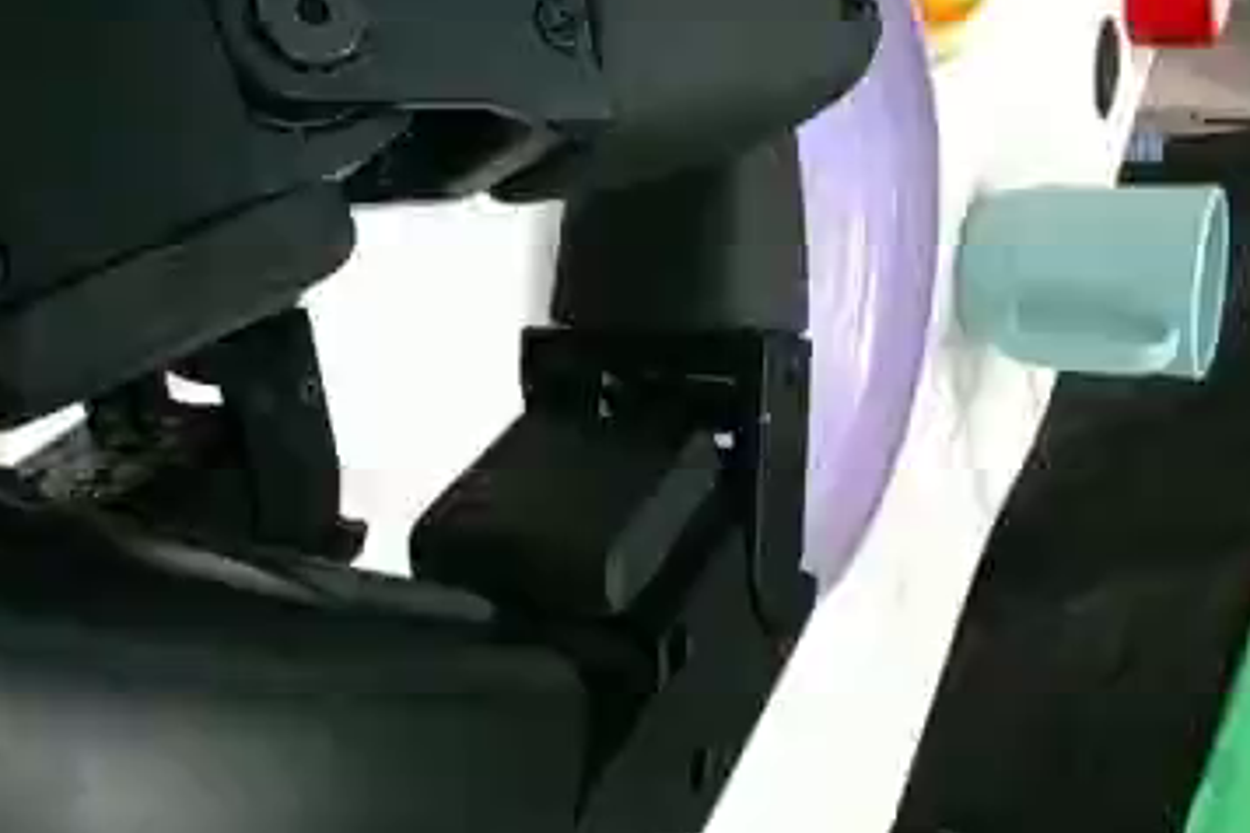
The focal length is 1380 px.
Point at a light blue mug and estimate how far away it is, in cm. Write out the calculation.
Location: (1080, 278)
Edges: (957, 281), (1227, 281)
Apparent span = 1227 - 957 = 270 px
True span ≈ 10.6 cm
Depth = focal length · true span / apparent span = 1380 · 10.6 / 270 = 54.2 cm
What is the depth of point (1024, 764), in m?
0.912
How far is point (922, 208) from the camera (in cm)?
45.2
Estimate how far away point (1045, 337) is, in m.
0.543
